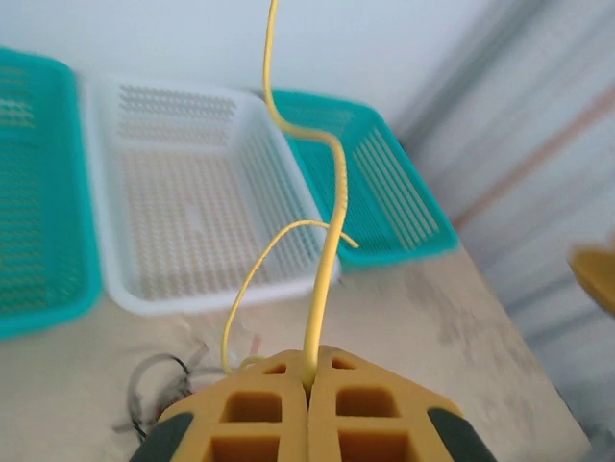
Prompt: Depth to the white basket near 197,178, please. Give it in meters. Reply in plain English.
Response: About 0.583 m from the camera.

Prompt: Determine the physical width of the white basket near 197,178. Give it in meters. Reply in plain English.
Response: It measures about 0.267 m.

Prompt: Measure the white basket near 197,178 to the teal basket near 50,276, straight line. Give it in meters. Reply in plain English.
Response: Somewhere around 0.247 m.

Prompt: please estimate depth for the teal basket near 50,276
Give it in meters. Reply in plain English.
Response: 0.405 m or so.

